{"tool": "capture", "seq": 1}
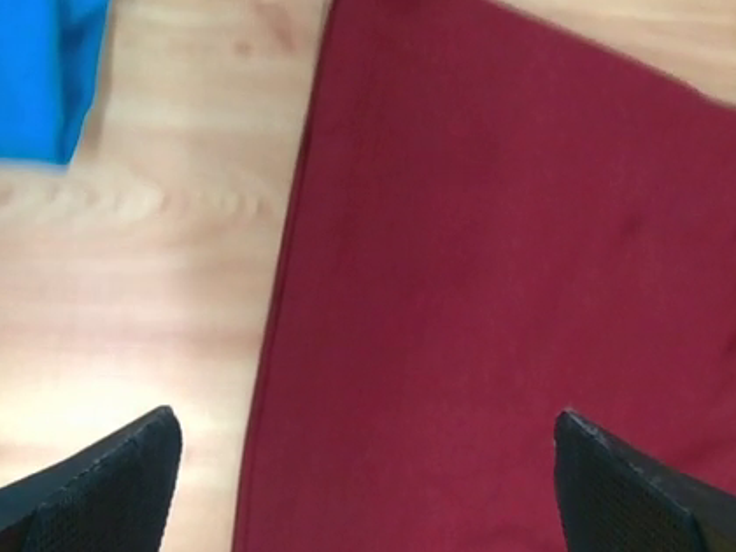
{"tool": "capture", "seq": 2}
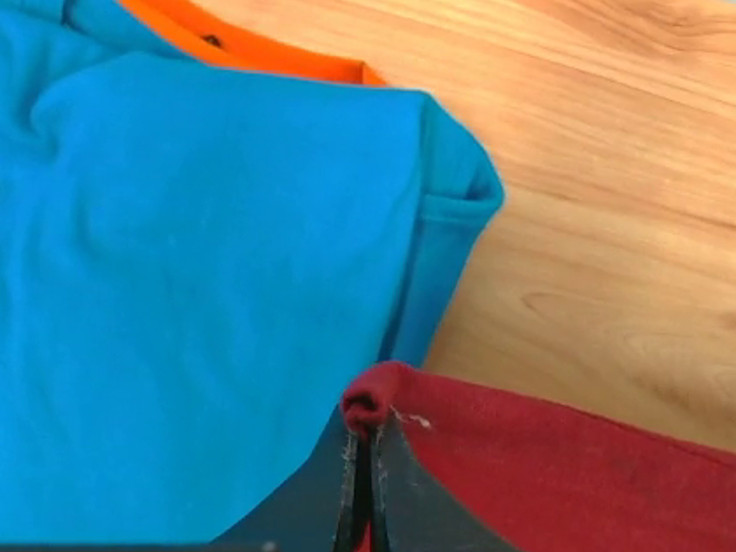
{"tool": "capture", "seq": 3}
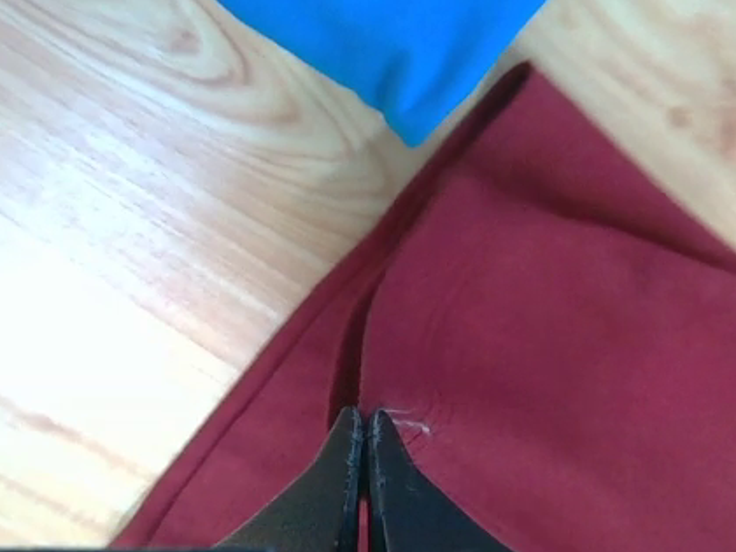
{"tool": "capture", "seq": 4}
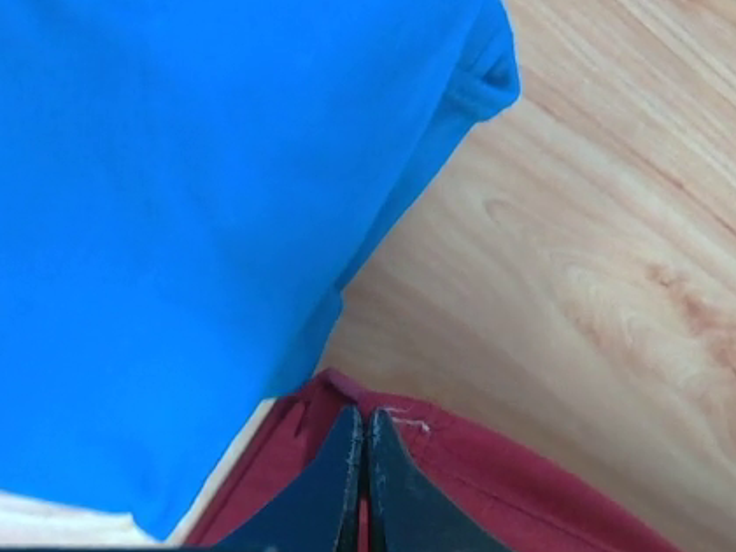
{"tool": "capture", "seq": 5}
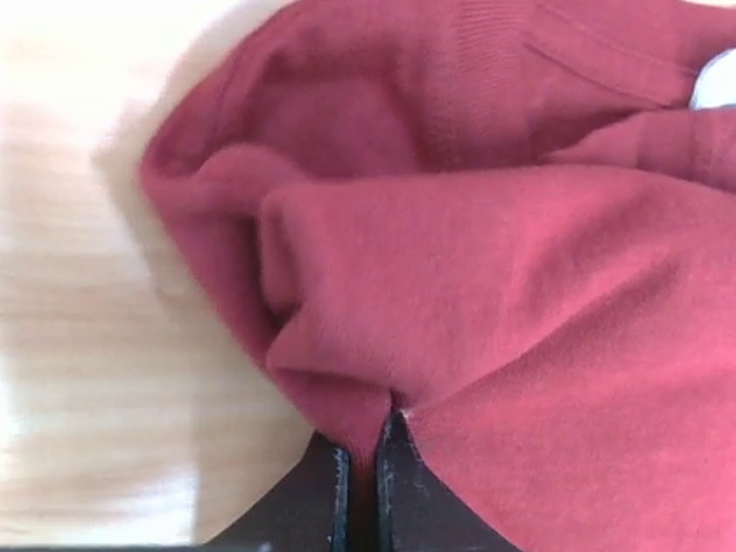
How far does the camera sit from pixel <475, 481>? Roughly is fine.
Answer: 16 cm.
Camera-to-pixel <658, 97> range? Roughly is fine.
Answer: 17 cm.
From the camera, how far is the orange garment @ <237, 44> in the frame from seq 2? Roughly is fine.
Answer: 31 cm.
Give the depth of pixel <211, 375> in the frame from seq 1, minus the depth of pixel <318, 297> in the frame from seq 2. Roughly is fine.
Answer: 10 cm.
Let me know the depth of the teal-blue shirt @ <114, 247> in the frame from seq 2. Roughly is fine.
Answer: 25 cm.
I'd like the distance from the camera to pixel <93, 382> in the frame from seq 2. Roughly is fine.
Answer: 23 cm.
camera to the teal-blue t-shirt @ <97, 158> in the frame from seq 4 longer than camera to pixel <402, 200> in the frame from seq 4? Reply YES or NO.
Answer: NO.
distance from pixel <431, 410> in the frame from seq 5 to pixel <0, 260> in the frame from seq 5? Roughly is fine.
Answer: 9 cm.
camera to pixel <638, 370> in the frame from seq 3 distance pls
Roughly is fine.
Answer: 24 cm.
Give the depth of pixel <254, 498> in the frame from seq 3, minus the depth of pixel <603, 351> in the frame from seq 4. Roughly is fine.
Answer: -7 cm.
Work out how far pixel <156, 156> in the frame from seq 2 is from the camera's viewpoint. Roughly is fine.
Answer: 25 cm.
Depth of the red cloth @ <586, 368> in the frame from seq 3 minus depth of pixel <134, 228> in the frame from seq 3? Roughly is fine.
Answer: 3 cm.
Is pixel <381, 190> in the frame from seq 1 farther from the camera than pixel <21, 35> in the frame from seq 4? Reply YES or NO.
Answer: YES.
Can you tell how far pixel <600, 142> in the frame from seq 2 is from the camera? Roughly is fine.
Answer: 30 cm.
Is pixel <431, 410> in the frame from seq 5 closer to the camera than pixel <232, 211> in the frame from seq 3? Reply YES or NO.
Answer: YES.
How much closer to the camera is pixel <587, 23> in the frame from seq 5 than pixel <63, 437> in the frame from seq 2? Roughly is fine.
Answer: 7 cm.
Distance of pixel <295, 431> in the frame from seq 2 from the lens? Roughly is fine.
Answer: 23 cm.
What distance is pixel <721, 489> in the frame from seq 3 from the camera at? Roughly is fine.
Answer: 26 cm.
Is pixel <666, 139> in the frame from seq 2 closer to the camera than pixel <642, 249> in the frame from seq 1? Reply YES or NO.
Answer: YES.
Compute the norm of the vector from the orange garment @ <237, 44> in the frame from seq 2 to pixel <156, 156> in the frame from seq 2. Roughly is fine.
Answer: 8 cm.
